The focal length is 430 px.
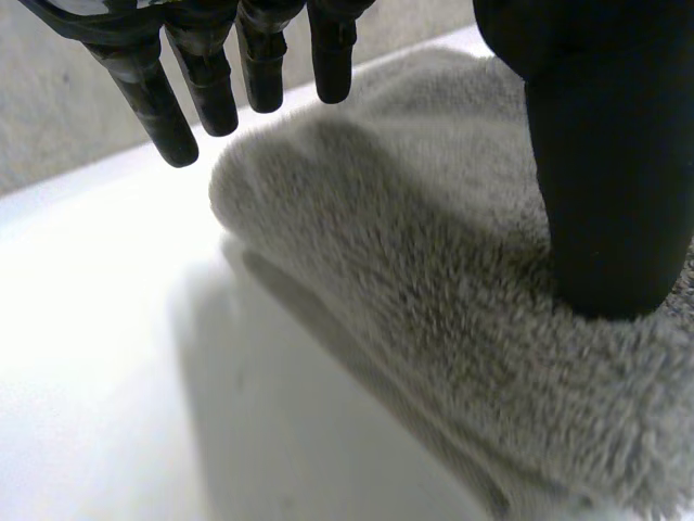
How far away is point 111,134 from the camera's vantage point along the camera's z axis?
0.552 m

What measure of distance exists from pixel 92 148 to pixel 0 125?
94 mm

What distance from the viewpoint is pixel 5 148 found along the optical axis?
0.511 meters

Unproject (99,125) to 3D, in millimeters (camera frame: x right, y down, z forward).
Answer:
(-320, -178, 542)

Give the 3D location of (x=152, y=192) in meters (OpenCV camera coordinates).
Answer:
(-0.188, -0.069, 0.407)

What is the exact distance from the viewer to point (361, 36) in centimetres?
63.9

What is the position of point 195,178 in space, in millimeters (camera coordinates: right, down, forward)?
(-149, -84, 414)

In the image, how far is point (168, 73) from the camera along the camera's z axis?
1.798ft

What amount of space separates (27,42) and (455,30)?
599mm

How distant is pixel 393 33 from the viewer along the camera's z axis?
658 millimetres

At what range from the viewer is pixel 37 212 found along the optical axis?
43.2 centimetres

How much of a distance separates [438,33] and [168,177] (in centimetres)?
50.7

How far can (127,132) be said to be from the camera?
0.559 metres

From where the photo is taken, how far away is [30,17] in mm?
474

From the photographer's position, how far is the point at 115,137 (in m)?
0.555
